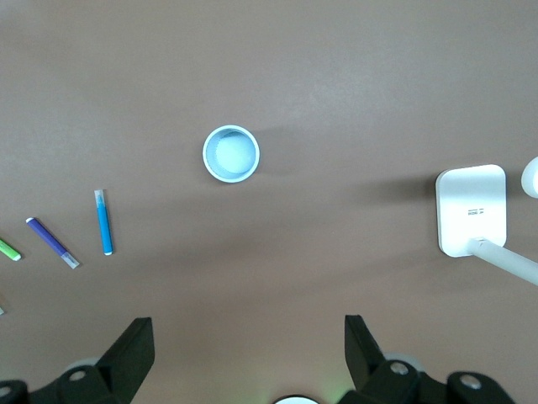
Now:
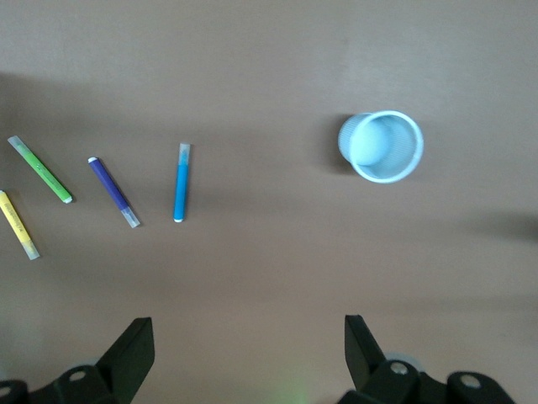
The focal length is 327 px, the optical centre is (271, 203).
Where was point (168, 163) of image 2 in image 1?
[89, 209]
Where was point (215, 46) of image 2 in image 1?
[102, 110]
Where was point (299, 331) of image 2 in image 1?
[235, 329]
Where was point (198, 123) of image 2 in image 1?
[105, 171]
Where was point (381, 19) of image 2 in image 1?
[218, 61]
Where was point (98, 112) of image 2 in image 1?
[27, 181]
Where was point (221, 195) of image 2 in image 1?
[137, 225]
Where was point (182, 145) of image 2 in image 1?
[96, 191]
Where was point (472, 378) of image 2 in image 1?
on the gripper
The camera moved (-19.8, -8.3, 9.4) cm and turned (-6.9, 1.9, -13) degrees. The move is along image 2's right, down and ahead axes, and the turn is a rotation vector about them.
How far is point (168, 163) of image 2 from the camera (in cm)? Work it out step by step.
Match in image 1: (89, 209)
Lens distortion: small
Without the rotation = (89, 209) rotated by (6.9, -1.9, 13) degrees = (80, 126)
Disparity in x = 80 - 168 = -88 px
Pixels from centre = 80 - 271 = -191 px
Depth = (focal length × move right - pixels from centre × move ahead) / disparity = (327 × (-19.8) - (-191) × 9.4) / (-88) = (-6474.6 - (-1795.4)) / (-88) = -4679.2 / (-88) = 53.2 cm
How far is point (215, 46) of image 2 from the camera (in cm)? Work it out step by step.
Match in image 1: (102, 110)
Lens distortion: small
Without the rotation = (102, 110) rotated by (6.9, -1.9, 13) degrees = (111, 24)
Disparity in x = 111 - 215 = -104 px
Pixels from centre = 111 - 271 = -160 px
Depth = (focal length × move right - pixels from centre × move ahead) / disparity = (327 × (-19.8) - (-160) × 9.4) / (-104) = (-6474.6 - (-1504)) / (-104) = -4970.6 / (-104) = 47.8 cm
